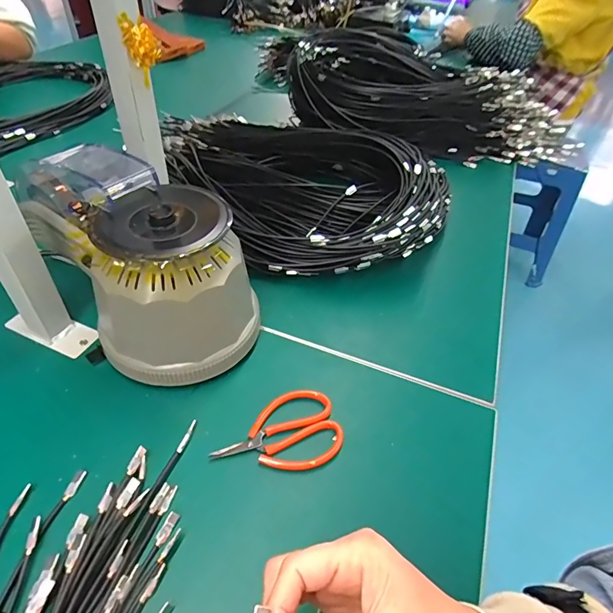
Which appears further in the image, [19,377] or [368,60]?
[368,60]

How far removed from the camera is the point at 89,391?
1.334 ft

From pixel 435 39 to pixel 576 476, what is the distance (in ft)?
6.19

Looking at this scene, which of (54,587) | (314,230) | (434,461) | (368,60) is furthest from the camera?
(368,60)

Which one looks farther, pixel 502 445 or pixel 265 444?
pixel 502 445

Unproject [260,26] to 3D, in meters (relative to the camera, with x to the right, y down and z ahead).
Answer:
(-0.153, -0.928, 1.408)

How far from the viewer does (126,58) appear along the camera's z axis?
413 mm

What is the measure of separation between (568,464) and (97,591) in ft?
6.92

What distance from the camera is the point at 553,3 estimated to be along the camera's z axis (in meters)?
1.04

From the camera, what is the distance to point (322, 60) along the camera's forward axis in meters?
0.88

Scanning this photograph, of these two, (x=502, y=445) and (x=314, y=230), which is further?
(x=502, y=445)

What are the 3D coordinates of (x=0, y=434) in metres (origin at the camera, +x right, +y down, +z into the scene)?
(-0.270, 0.113, 0.375)

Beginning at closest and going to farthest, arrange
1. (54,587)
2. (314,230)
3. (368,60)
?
1. (54,587)
2. (314,230)
3. (368,60)

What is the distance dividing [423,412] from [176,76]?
136.4 centimetres

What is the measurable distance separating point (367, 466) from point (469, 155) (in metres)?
0.69

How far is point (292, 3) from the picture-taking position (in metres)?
1.46

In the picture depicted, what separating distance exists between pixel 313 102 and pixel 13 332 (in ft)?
2.06

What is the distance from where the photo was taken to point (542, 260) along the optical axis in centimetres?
160.7

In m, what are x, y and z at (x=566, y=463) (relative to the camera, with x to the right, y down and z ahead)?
(1.152, 0.694, 1.878)

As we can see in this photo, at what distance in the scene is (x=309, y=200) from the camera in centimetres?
56.9

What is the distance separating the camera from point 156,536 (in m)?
0.32

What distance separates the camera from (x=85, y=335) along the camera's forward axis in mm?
456

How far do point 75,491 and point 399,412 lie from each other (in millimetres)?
288
